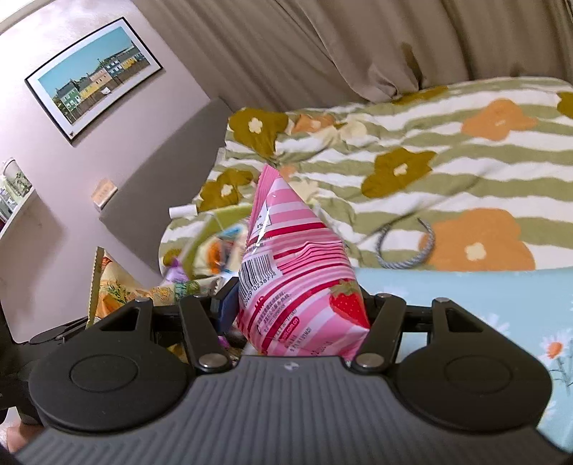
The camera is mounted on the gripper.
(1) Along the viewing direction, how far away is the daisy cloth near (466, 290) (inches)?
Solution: 10.8
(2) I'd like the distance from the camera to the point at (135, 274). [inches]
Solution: 48.0
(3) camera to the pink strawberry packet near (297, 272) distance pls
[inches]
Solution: 4.3
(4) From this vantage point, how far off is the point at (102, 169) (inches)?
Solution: 43.5
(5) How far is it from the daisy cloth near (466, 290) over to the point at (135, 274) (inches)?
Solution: 55.8
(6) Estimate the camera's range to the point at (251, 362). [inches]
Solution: 2.2
